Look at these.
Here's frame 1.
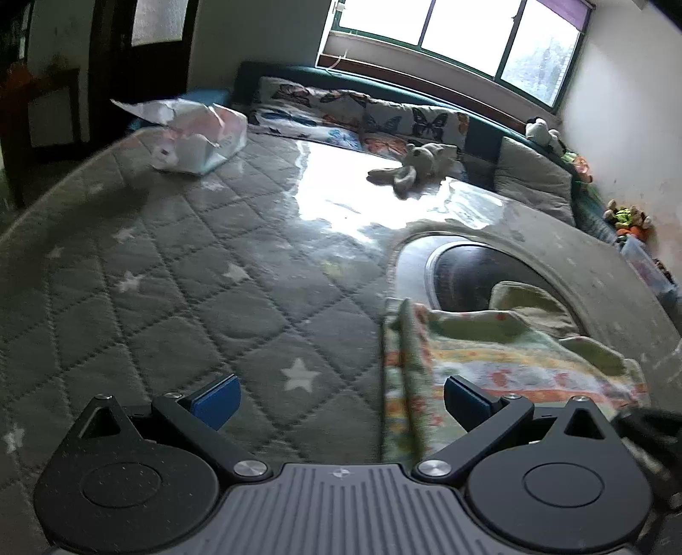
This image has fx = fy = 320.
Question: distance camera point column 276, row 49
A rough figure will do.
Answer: 134 cm

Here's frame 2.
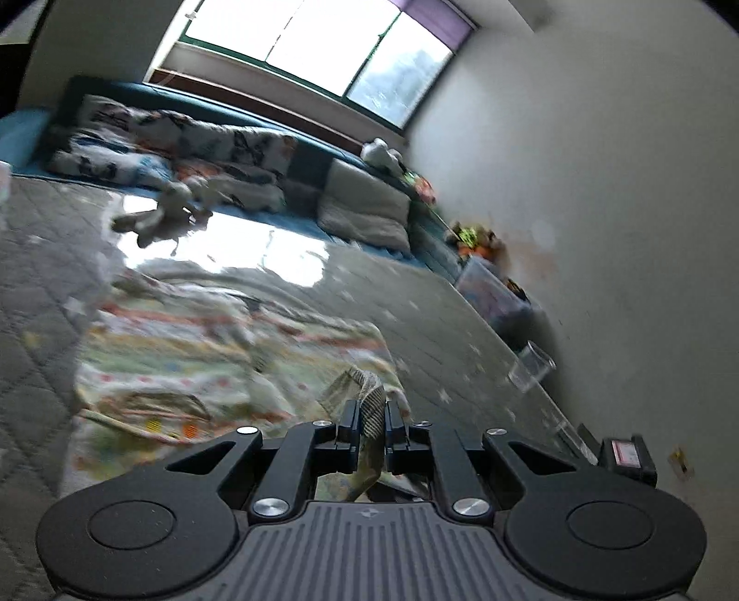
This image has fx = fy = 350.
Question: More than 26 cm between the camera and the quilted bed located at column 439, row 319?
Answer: yes

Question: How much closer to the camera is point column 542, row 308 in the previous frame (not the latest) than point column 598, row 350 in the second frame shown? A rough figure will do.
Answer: 117 cm

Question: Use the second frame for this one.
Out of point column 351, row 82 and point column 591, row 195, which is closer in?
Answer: point column 591, row 195

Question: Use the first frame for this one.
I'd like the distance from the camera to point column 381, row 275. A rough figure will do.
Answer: 28 cm

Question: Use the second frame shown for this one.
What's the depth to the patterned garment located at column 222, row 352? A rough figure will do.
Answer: 30 cm

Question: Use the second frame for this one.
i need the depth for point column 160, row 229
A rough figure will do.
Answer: 39 cm

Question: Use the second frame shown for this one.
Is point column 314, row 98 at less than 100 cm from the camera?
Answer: no

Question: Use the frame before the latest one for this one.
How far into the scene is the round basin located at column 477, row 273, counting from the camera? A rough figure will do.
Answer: 33 cm

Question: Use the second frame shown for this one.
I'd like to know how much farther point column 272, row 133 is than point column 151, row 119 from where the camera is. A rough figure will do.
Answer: 37 cm

